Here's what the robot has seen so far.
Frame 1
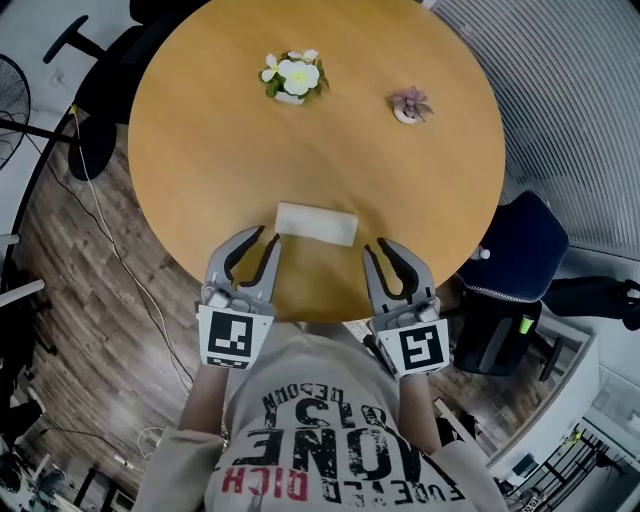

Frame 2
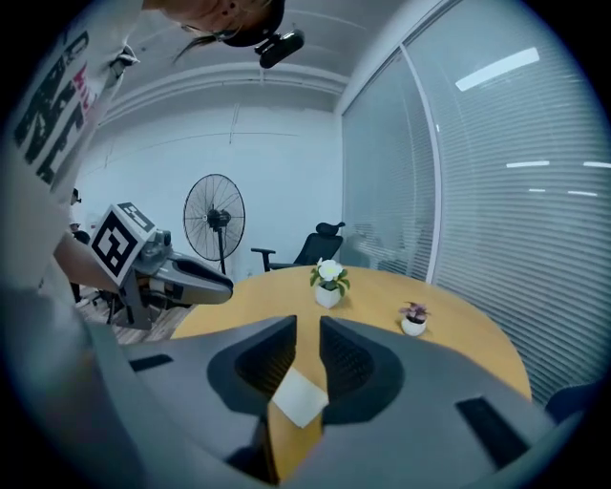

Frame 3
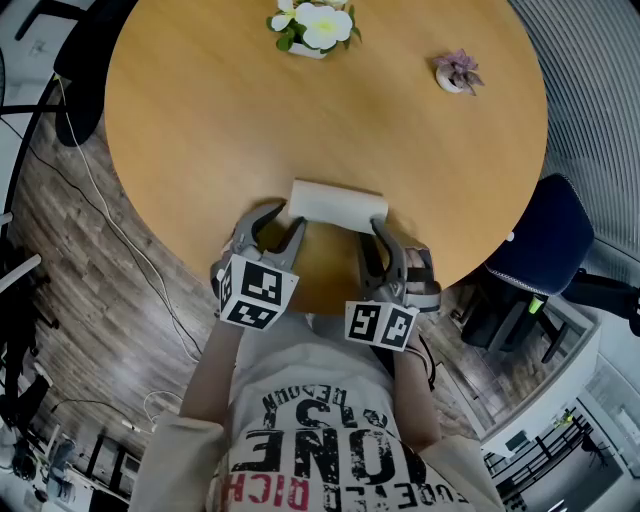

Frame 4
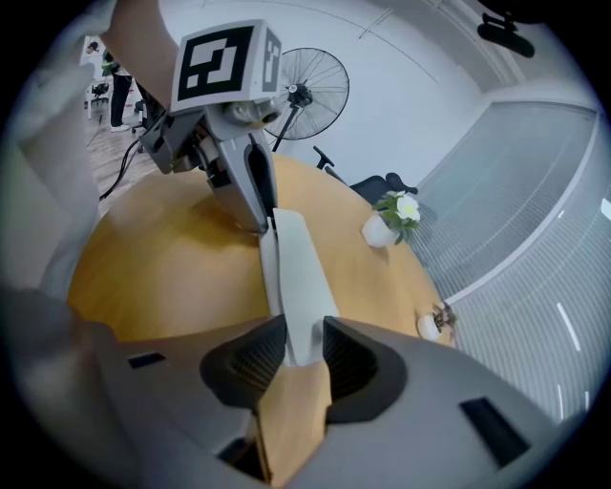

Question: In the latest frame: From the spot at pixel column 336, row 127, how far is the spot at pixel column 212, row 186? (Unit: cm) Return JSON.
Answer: {"estimate_cm": 159.6}

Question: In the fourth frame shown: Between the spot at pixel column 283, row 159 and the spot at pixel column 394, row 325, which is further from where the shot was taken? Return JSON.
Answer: {"estimate": "spot at pixel column 283, row 159"}

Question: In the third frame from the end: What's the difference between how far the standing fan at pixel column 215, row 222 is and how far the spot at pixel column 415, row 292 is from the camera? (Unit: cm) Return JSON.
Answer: {"estimate_cm": 66.2}

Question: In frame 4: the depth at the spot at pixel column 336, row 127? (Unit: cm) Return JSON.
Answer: {"estimate_cm": 118.0}

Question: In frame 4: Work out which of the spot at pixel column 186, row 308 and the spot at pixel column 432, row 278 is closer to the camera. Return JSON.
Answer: {"estimate": "spot at pixel column 186, row 308"}

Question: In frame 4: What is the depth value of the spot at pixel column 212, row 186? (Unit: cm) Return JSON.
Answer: {"estimate_cm": 10.9}

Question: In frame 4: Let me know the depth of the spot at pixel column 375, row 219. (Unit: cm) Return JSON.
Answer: {"estimate_cm": 33.5}

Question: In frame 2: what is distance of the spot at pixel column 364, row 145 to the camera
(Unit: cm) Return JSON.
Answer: {"estimate_cm": 110.7}

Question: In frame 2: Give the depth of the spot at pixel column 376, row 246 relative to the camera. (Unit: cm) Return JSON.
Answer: {"estimate_cm": 106.3}

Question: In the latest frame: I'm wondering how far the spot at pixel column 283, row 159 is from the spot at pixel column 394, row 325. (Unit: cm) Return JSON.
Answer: {"estimate_cm": 52.1}

